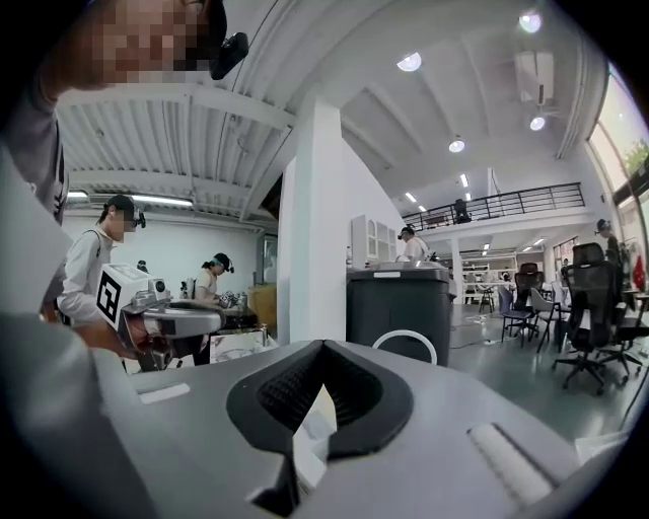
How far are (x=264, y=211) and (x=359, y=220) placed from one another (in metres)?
2.02

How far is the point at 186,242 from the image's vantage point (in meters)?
2.84

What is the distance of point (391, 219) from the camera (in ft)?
9.23

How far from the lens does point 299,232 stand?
2.620 ft

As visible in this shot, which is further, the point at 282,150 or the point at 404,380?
the point at 282,150

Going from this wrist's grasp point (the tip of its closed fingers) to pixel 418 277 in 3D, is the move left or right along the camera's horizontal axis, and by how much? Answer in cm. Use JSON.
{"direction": "right", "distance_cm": 43.0}

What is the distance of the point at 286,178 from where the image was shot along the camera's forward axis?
173.4cm

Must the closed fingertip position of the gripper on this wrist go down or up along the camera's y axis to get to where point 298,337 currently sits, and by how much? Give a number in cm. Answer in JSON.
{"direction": "down", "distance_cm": 34.7}

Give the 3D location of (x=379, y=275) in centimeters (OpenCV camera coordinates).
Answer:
(27.5, 5.9, 73.2)

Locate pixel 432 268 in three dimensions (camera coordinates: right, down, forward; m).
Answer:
(0.485, 0.021, 0.603)

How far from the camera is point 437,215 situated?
4572 millimetres

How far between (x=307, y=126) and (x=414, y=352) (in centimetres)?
148.1

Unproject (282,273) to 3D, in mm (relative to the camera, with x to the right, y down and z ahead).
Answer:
(-462, 109, 1649)

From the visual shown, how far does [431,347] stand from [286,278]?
1.50m

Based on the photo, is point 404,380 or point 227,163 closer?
point 404,380

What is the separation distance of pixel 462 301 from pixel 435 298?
16.214 feet

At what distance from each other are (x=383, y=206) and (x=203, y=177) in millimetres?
3275

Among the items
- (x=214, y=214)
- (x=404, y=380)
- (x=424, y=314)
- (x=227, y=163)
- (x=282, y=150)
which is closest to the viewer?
(x=404, y=380)

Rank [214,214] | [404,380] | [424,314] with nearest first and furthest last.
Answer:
[404,380] → [424,314] → [214,214]

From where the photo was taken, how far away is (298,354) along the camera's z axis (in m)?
0.08

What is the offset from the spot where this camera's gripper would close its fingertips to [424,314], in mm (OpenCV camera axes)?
(474, 187, 514)

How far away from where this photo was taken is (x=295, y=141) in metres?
1.32

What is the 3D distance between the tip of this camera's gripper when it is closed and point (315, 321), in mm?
646

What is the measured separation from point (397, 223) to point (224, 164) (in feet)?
10.83

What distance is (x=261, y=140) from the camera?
1503 mm

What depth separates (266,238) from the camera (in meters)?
2.42

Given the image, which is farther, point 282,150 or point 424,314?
point 282,150
